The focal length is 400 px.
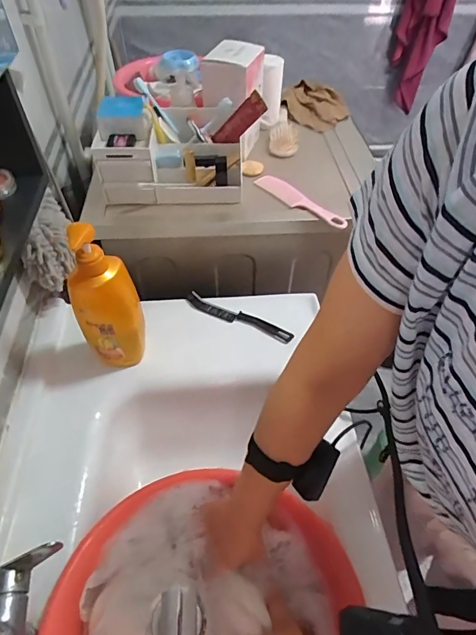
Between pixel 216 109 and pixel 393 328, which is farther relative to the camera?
pixel 216 109

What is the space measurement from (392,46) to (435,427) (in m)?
1.986

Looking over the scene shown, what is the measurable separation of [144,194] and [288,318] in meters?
0.349

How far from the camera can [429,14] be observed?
64.85 inches

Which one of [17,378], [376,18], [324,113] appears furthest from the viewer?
[376,18]

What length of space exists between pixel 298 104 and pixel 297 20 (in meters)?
0.889

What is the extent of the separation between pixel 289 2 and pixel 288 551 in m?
1.802

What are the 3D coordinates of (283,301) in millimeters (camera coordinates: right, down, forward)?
(87, -31, 766)

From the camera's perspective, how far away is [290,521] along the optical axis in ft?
1.864

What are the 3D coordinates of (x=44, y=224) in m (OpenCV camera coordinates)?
(-0.296, -0.142, 0.616)

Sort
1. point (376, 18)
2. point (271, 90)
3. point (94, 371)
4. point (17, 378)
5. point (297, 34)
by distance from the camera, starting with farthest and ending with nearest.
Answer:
point (376, 18)
point (297, 34)
point (271, 90)
point (94, 371)
point (17, 378)

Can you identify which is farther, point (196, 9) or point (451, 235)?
point (196, 9)

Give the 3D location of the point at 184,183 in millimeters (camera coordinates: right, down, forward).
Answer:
(-99, -250, 752)

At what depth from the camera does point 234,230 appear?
756mm

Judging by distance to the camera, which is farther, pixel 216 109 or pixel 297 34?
pixel 297 34

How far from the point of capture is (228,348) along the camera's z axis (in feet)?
2.339

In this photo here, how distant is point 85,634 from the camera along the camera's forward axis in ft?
1.567

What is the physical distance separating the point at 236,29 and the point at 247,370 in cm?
148.0

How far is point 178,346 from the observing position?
2.319ft

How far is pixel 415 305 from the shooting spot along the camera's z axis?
11.58 inches

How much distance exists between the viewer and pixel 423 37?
170.1cm

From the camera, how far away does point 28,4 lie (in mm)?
776

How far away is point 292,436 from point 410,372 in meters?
0.151
